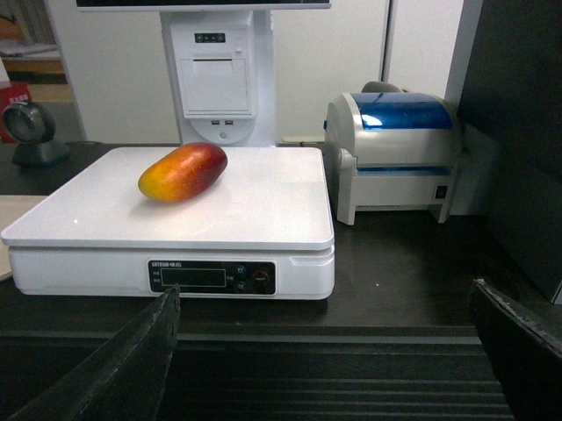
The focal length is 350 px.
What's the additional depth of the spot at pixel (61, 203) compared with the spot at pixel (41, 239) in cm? Roughly 6.7 centimetres
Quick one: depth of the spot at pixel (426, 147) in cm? Roughly 48.8 centimetres
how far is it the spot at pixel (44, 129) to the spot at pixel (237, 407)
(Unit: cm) Roughly 68.2 centimetres
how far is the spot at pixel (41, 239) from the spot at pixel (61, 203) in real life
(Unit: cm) Roughly 8.2 centimetres
